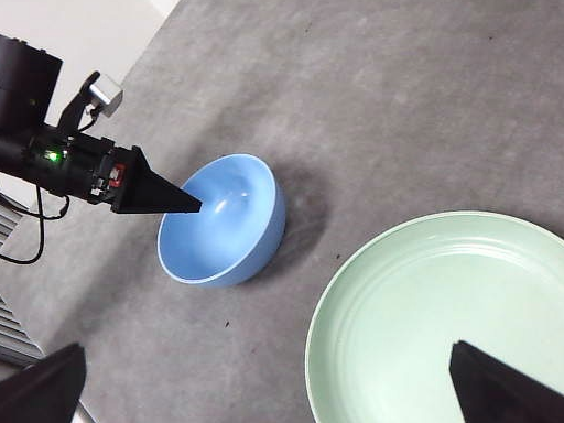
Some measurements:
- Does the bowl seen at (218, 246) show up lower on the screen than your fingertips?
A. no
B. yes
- A
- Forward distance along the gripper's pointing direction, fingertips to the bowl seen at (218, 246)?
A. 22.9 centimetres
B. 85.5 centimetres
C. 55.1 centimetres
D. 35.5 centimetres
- D
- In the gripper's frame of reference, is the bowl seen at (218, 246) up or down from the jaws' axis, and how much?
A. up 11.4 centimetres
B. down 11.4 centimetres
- B
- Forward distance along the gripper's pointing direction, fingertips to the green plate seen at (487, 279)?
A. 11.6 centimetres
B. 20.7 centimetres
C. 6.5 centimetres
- B
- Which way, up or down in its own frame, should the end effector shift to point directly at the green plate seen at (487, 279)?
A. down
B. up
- A
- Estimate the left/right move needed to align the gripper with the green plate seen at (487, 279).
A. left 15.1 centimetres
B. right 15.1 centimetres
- B
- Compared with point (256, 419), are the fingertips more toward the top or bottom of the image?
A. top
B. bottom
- A
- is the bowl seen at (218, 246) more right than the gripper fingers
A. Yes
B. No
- B
